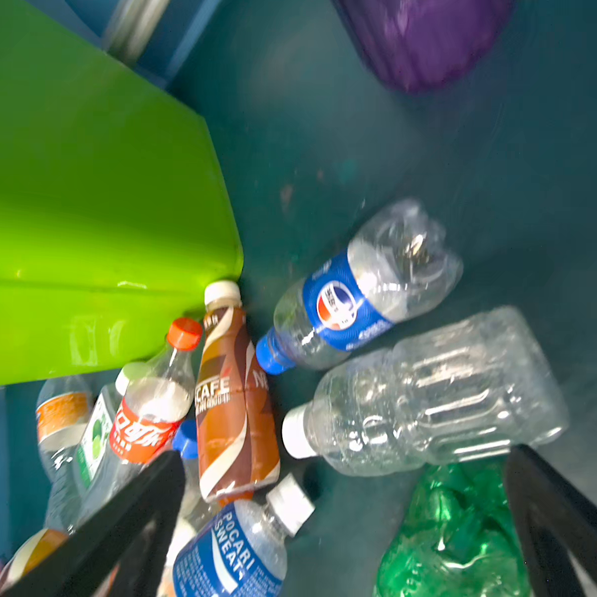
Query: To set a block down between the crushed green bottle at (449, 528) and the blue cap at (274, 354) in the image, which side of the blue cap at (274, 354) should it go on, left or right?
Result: Right.
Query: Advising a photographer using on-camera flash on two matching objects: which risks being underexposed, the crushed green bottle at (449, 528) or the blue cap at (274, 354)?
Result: The blue cap.
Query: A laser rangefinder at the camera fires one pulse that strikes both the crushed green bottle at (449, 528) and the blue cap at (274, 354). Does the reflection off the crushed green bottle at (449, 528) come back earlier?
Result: Yes.
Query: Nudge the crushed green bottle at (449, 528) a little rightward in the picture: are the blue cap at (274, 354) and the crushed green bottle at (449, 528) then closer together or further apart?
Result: Further apart.
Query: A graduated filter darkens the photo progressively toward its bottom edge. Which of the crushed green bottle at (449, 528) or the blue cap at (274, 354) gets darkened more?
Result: The crushed green bottle.
